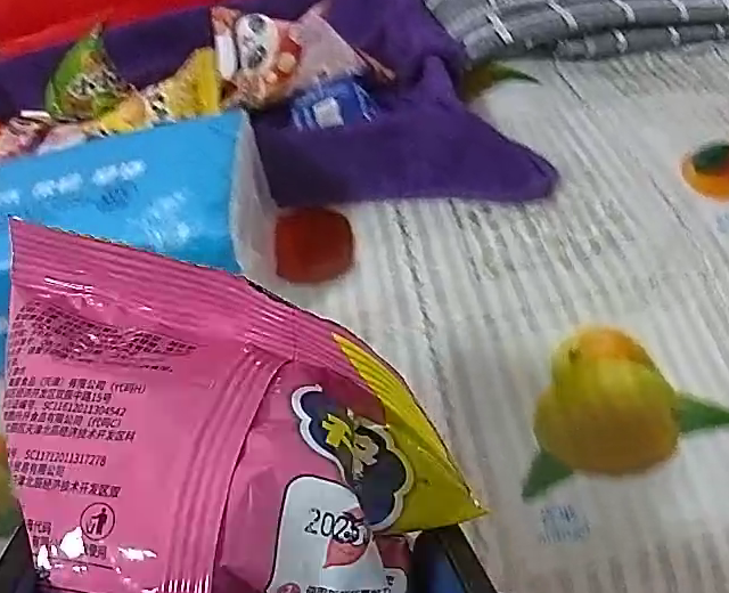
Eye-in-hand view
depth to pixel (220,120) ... 28.8 cm
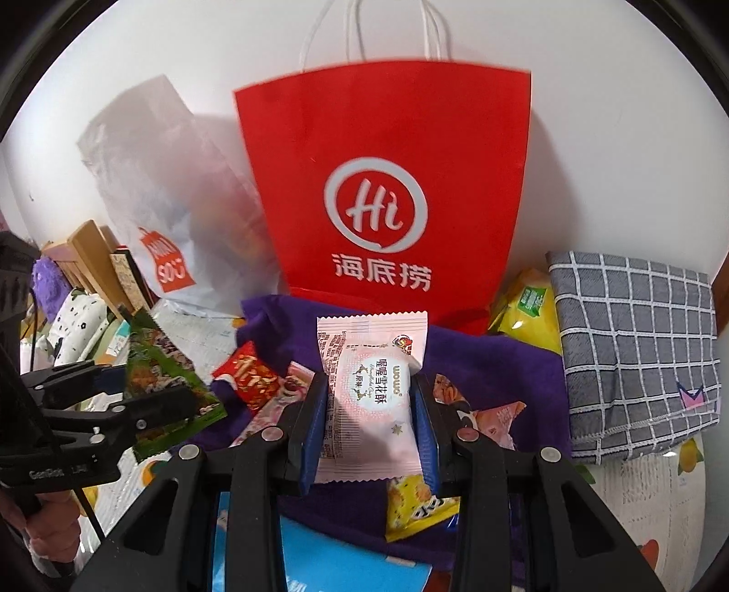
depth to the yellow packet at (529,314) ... 26.2 cm
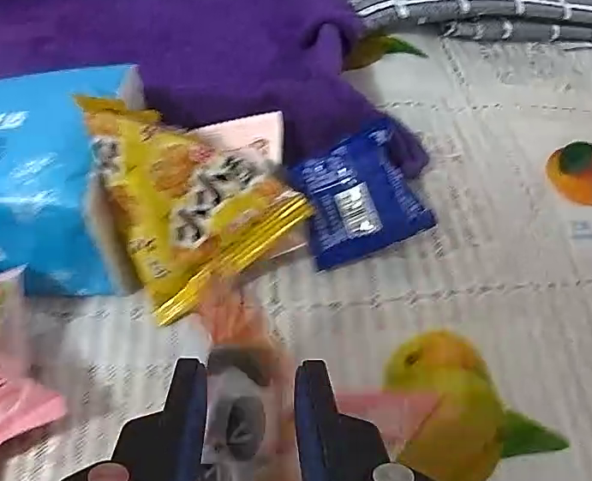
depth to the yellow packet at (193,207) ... 18.5 cm
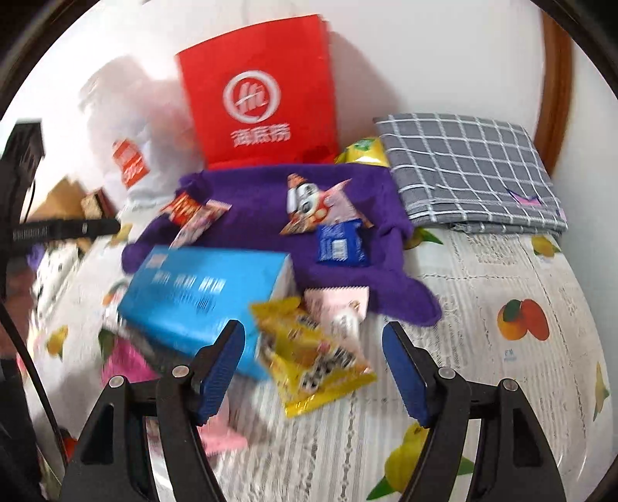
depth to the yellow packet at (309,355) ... 13.7 cm
